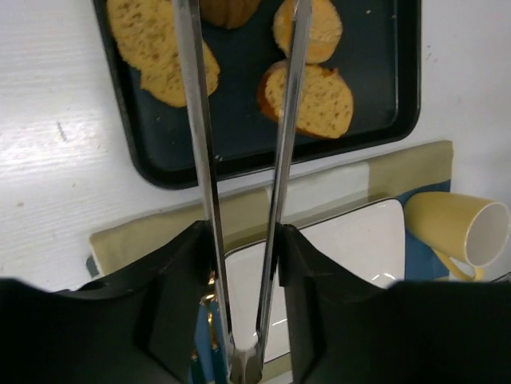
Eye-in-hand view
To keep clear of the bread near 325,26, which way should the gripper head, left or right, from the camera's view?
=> Left.
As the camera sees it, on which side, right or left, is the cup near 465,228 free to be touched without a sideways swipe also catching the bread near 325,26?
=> Right.
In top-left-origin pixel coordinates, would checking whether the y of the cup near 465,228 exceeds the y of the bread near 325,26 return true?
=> Yes.
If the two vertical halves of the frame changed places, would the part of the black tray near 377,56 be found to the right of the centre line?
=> No.
